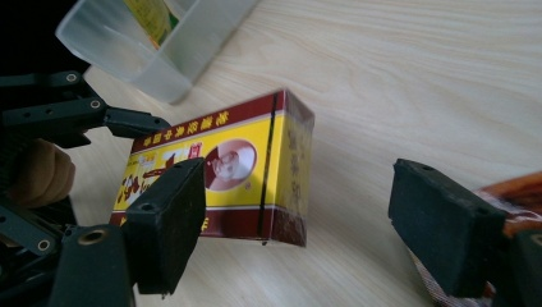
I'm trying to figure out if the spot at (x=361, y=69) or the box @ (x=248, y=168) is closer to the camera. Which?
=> the box @ (x=248, y=168)
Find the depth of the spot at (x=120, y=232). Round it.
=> ~6 centimeters
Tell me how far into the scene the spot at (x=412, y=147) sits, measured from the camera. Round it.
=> ~15 centimeters
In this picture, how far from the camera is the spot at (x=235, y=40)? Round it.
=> ~28 centimeters
